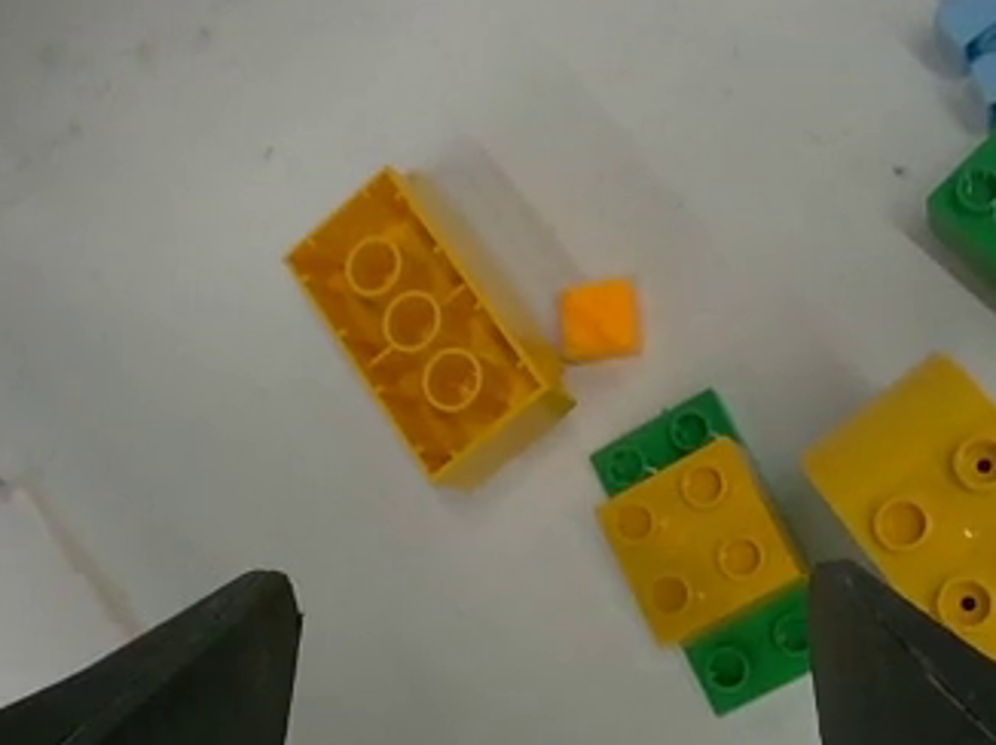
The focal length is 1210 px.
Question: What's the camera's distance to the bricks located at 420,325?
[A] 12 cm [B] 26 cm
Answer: [B]

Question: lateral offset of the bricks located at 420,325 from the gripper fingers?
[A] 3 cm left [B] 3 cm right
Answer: [A]

